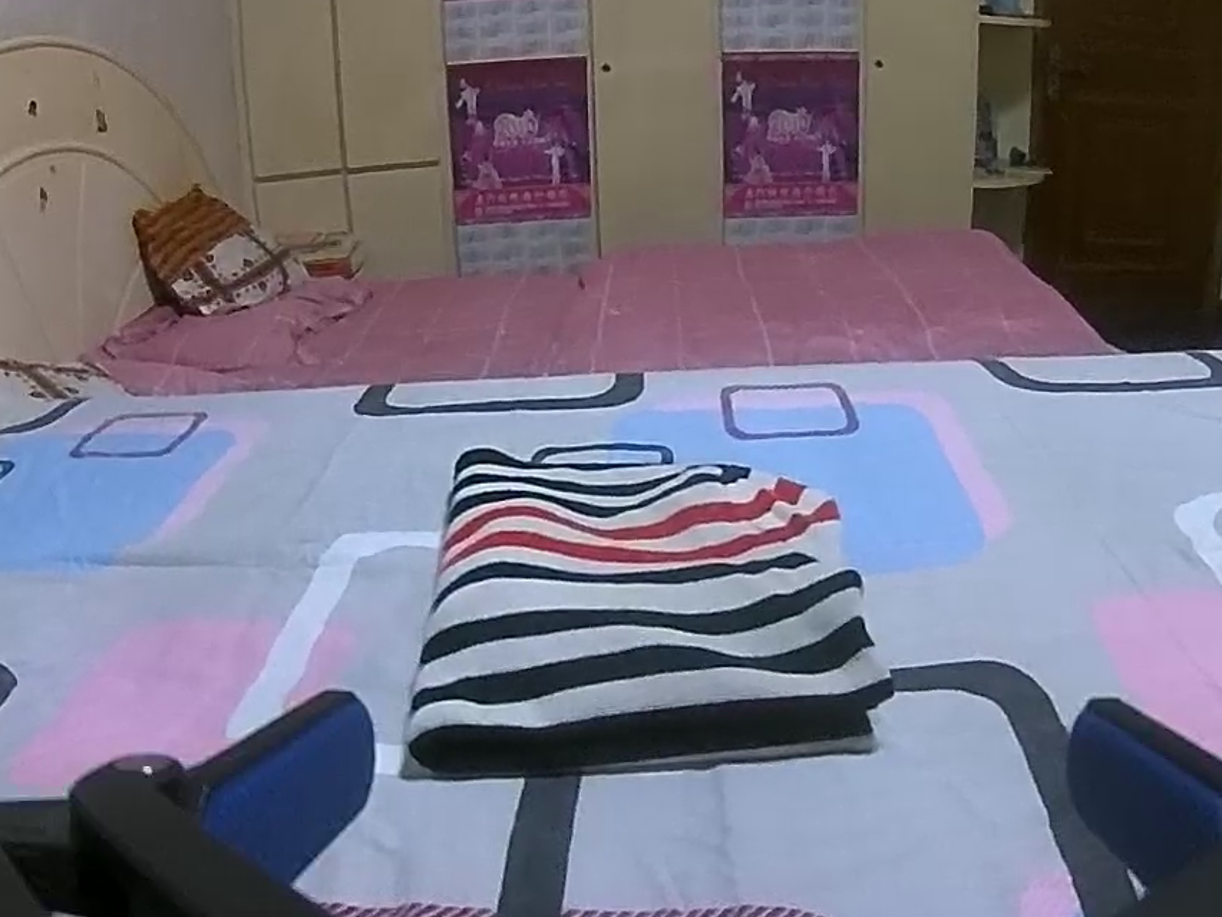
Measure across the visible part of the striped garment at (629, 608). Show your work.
True span ≈ 21.7 cm
Opposite edges: (426, 614), (863, 603)
Apparent span = √((863 - 426)² + (614 - 603)²) = 437 px
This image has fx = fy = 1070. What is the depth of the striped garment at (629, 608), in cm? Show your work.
Depth = focal length · true span / apparent span = 1070 · 21.7 / 437 = 53.1 cm
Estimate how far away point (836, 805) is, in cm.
44.5
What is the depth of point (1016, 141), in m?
3.359
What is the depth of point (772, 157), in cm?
290.5
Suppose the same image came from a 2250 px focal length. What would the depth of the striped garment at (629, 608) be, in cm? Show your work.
Depth = focal length · true span / apparent span = 2250 · 21.7 / 437 = 111.7 cm
